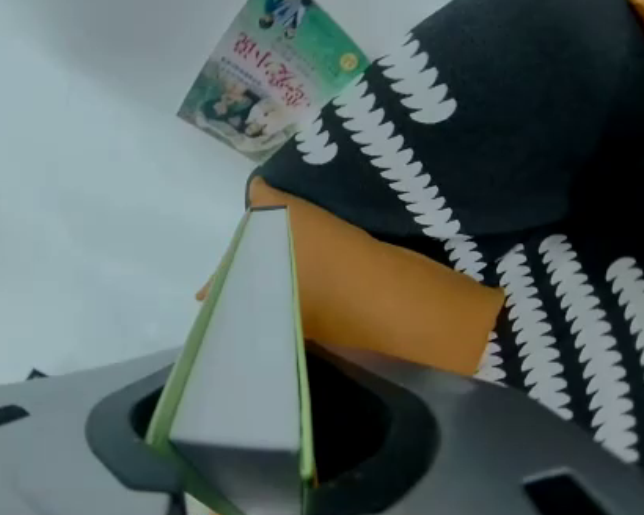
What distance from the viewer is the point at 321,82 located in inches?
9.38

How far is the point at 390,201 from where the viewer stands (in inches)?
11.50

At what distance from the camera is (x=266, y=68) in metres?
0.213

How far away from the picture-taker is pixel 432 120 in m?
0.220

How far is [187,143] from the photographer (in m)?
0.320

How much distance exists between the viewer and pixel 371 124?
0.243 metres

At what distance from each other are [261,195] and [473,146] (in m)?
0.254

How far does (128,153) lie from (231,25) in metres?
0.323

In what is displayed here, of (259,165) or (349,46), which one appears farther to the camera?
(259,165)

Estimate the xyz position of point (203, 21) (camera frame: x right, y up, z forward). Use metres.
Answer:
(-0.124, 0.284, 0.177)

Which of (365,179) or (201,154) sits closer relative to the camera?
(365,179)

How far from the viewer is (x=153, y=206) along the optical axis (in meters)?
0.437

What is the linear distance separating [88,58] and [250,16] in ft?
0.931

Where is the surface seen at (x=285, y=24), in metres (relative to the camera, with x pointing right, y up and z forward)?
(-0.023, 0.236, 0.175)

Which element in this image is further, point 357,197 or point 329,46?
point 357,197

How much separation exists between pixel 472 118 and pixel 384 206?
0.456 ft

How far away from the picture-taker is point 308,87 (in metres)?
0.242

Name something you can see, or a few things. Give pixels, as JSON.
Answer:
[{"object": "orange cushion", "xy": [401, 281]}]
